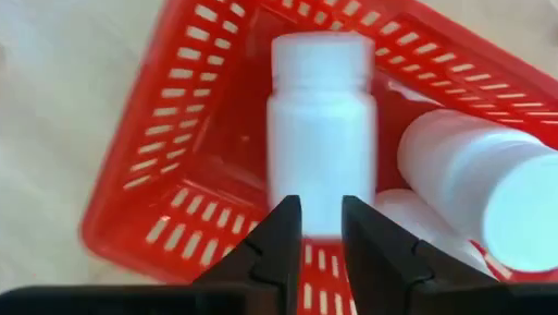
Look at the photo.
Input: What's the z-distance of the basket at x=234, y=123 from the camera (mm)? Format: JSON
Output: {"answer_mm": 162}
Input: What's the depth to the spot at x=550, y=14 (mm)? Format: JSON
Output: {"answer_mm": 150}
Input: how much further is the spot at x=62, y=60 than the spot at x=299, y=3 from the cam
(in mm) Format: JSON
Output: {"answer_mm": 29}
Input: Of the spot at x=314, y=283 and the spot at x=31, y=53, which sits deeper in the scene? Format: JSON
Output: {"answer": "spot at x=31, y=53"}
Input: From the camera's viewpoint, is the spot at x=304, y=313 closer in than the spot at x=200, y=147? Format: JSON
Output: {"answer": true}
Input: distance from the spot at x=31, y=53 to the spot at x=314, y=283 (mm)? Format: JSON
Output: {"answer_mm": 157}
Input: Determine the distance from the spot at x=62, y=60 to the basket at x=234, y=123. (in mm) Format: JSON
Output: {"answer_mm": 81}
